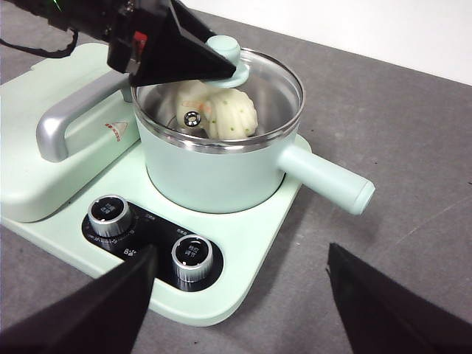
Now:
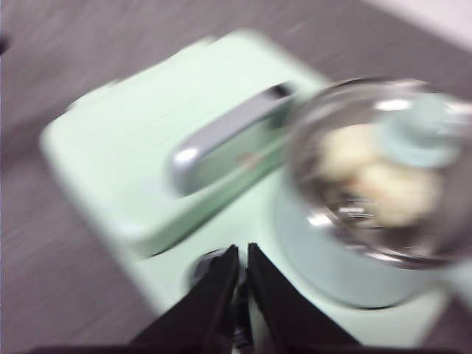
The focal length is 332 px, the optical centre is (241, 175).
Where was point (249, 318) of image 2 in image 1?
[141, 242]
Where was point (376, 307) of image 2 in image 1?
[241, 210]
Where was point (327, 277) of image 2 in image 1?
[194, 190]
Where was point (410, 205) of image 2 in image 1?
[240, 122]
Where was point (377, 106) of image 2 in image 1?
hidden
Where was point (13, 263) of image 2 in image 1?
out of view
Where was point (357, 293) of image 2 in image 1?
[219, 196]
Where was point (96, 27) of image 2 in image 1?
out of view
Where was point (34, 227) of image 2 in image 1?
out of view
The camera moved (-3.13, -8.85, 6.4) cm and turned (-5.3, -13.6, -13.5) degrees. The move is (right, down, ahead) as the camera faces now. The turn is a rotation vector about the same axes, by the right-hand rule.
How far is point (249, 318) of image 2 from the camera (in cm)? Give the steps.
In image 1: (141, 242)
Lens distortion: small
Without the rotation = (141, 242) rotated by (5.3, 13.6, 13.5) degrees = (214, 194)
Parallax in y = 194 − 318 = -124 px
Pixels from centre = 194 − 175 = 19 px
Depth = (focal length × move down − pixels from centre × move ahead) / parallax = (332 × (-8.85) − 19 × 6.4) / (-124) = (-2938.2 − 121.6) / (-124) = -3059.8 / (-124) = 24.7 cm
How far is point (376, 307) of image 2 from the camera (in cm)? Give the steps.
In image 1: (241, 210)
Lens distortion: small
Without the rotation = (241, 210) rotated by (5.3, 13.6, 13.5) degrees = (316, 188)
Parallax in y = 188 − 307 = -119 px
Pixels from centre = 188 − 175 = 13 px
Depth = (focal length × move down − pixels from centre × move ahead) / parallax = (332 × (-8.85) − 13 × 6.4) / (-119) = (-2938.2 − 83.2) / (-119) = -3021.4 / (-119) = 25.4 cm
